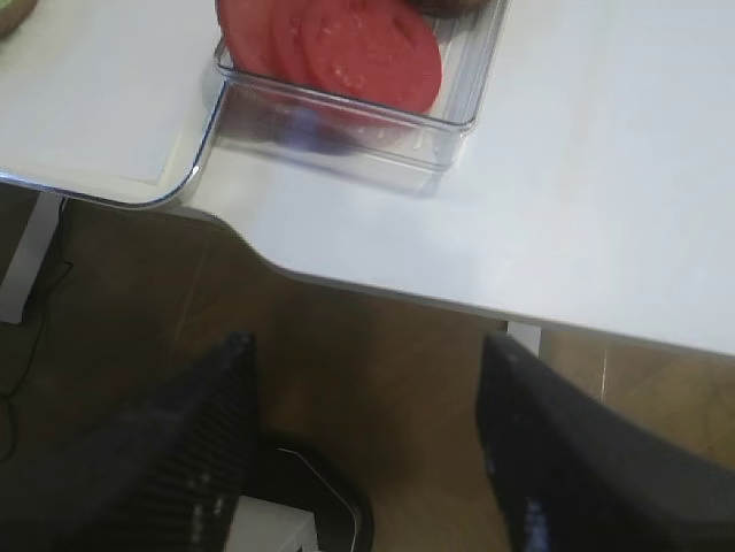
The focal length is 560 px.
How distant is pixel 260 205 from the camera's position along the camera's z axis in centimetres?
30.3

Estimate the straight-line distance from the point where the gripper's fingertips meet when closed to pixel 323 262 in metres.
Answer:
0.173

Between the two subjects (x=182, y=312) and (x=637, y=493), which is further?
(x=182, y=312)

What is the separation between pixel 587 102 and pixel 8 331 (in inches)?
44.53

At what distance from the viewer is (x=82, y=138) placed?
1.037 ft

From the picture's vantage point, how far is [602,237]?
0.973 feet

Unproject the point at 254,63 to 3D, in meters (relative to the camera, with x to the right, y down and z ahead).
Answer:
(-0.056, -0.094, 0.272)

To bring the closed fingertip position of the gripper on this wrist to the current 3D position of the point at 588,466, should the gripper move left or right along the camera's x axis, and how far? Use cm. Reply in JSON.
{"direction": "right", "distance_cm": 2.9}

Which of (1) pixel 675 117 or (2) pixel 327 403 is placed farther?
(2) pixel 327 403

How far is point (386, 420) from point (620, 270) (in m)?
0.760

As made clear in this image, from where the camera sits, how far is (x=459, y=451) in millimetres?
972

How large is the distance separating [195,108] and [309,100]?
87 mm

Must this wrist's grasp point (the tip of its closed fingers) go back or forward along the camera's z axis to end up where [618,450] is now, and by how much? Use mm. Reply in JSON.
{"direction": "back", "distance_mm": 50}

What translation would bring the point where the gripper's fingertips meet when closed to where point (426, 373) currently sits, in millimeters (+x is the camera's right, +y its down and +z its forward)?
(102, 183, 894)

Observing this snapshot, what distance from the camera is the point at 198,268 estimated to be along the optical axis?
43.05 inches

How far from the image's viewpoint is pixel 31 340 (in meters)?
1.068

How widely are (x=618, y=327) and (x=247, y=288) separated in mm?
874

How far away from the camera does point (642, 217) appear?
300 millimetres

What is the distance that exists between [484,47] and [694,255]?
0.163m

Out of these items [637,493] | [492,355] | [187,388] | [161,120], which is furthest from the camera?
[161,120]

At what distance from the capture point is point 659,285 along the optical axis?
288mm

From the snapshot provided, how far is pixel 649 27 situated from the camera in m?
0.339

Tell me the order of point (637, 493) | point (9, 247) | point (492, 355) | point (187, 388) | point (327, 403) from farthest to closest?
point (9, 247), point (327, 403), point (492, 355), point (187, 388), point (637, 493)

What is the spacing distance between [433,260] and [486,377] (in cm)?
16.8

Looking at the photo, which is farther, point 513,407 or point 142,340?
point 142,340

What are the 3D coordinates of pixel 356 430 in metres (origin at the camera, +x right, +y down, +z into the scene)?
(-0.025, 0.302, 0.987)

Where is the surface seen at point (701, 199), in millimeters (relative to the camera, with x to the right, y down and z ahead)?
(177, -32, 303)
